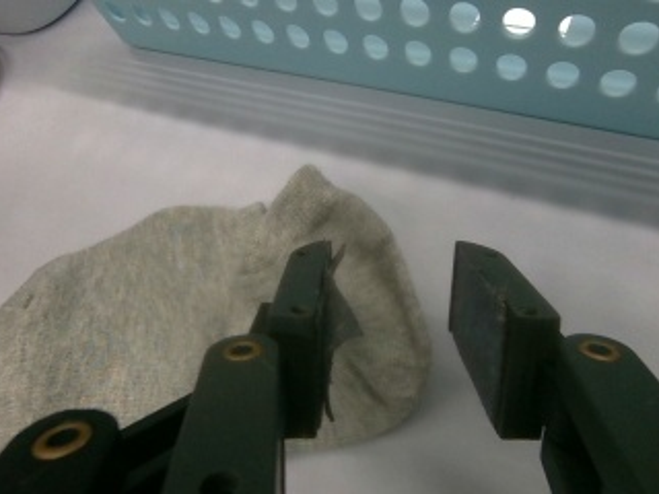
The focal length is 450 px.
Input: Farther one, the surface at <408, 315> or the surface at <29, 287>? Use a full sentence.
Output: Looking at the surface at <408, 315> and the surface at <29, 287>, the one further back is the surface at <29, 287>.
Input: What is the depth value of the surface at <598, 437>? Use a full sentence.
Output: The surface at <598, 437> appears at a camera distance of 2.1 inches.
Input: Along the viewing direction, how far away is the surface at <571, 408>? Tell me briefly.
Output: The depth of the surface at <571, 408> is 2.4 inches.
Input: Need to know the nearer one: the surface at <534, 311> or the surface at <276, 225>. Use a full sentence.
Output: Of the surface at <534, 311> and the surface at <276, 225>, the one in front from the camera's view is the surface at <534, 311>.
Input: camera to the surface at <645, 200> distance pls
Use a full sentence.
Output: The surface at <645, 200> has a depth from the camera of 5.0 inches.
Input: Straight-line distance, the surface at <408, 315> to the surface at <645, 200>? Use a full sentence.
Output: The Euclidean distance from the surface at <408, 315> to the surface at <645, 200> measures 3.3 inches.
